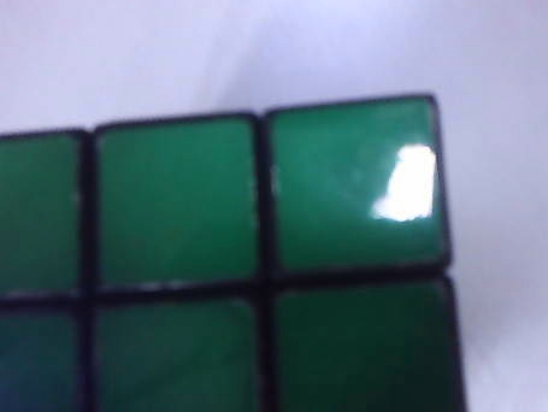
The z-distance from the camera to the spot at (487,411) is 12 centimetres.
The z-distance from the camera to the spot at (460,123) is 11 centimetres.
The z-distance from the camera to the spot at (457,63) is 11 centimetres.
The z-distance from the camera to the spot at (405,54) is 11 centimetres.
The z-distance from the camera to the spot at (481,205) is 12 centimetres.
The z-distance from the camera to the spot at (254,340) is 6 centimetres.
